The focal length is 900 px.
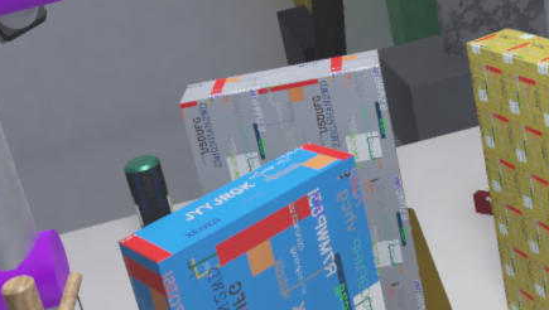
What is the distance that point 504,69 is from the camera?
0.852m

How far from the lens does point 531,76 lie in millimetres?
814

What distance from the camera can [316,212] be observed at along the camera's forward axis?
2.382 feet

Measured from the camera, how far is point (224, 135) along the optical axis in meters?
0.924

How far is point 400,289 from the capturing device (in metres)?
0.983

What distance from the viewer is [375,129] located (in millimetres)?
911

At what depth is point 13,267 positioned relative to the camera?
1.008 meters

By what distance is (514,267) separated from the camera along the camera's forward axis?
969 millimetres

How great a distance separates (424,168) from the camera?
54.87 inches
